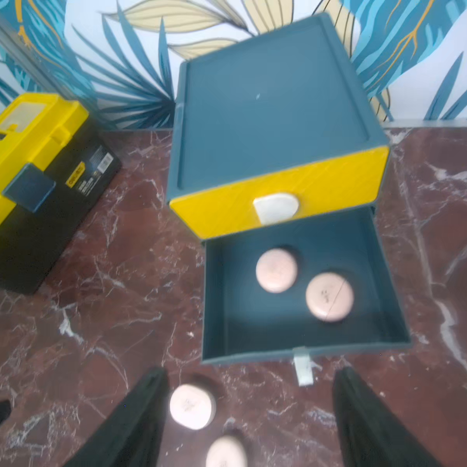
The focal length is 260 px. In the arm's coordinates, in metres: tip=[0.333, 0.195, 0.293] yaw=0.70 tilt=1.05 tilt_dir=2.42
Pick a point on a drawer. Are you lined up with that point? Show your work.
Drawer: pixel (239, 319)
Spot straight below the gripper: (305, 400)
Error right in the image ≈ -0.064 m
Error up in the image ≈ 0.075 m
Image right, in the arm's axes = (cos(yaw), sin(yaw)) = (cos(0.70), sin(0.70)) = (0.765, 0.644)
Image up, in the arm's axes = (-sin(yaw), cos(yaw)) = (-0.644, 0.765)
Move = error right × image right + error up × image up = -0.064 × (0.765, 0.644) + 0.075 × (-0.644, 0.765) = (-0.097, 0.016) m
New position = tip + move = (0.333, 0.195) + (-0.097, 0.016) = (0.236, 0.211) m
Length of the move = √((-0.097)² + 0.016²) = 0.098 m
Lined up (within 0.02 m)? 0.098 ≥ 0.02, so no
